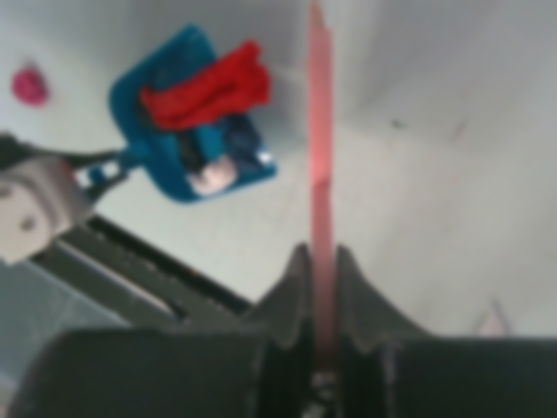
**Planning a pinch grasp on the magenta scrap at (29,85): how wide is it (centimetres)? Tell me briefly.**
About 3.4 centimeters across.

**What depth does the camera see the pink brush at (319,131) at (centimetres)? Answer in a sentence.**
The pink brush at (319,131) sits about 15.0 centimeters away.

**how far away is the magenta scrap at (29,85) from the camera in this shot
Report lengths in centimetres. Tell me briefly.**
Approximately 39.4 centimeters.

